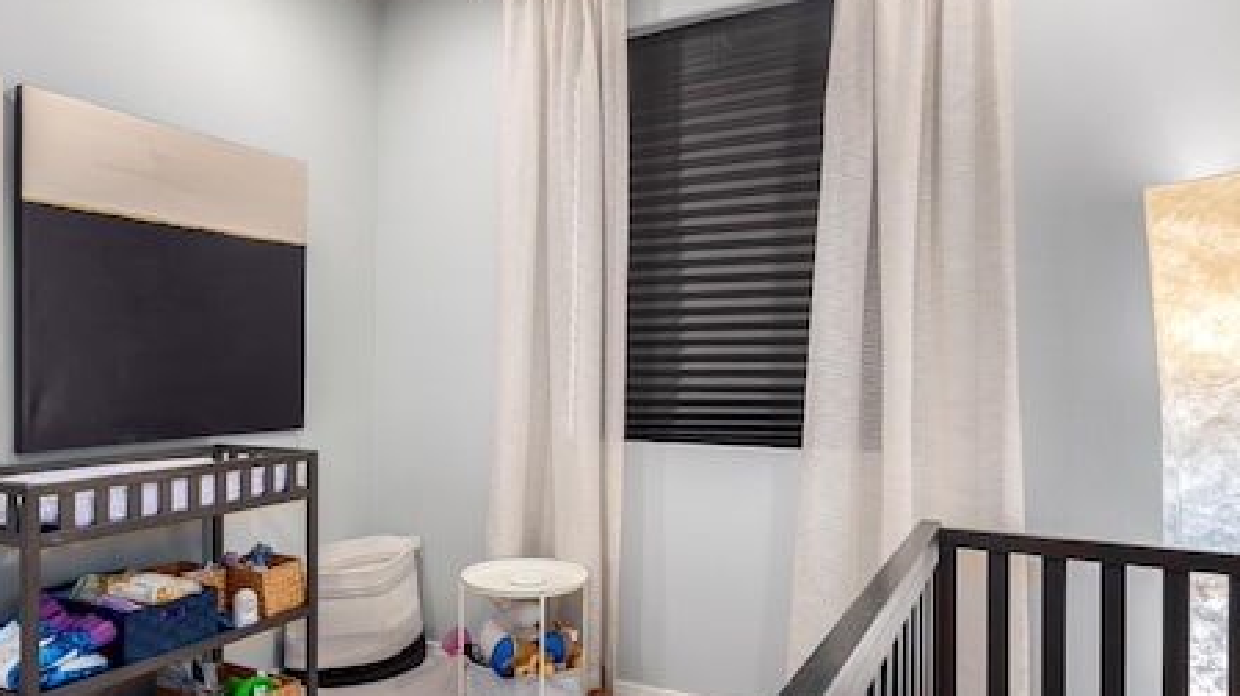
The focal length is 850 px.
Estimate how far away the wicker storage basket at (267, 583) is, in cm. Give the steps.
Edges: (226, 586), (308, 586)
Actual span ≈ 23.6 cm
Span in the image = 308 − 226 = 82 px
Depth = focal length × actual span / span in the image = 850 × 23.6 / 82 = 244.6 cm
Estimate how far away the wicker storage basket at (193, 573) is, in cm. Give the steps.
Edges: (144, 567), (222, 608)
Actual span ≈ 25.0 cm
Span in the image = √((222 − 144)² + (608 − 567)²) = 88 px
Depth = focal length × actual span / span in the image = 850 × 25.0 / 88 = 241.5 cm
